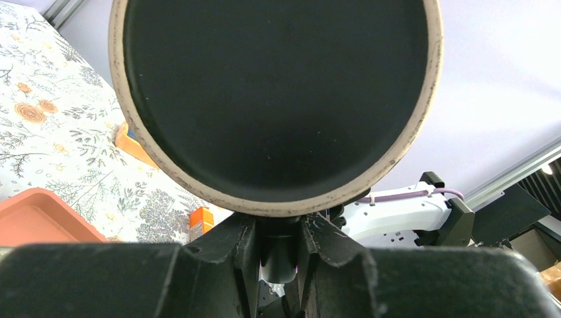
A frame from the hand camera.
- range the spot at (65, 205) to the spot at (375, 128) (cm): 39.0
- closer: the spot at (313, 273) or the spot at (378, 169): spot at (313, 273)
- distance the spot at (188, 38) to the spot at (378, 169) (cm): 7.0
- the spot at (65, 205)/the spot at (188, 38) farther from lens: spot at (65, 205)
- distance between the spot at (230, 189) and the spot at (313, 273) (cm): 4.2
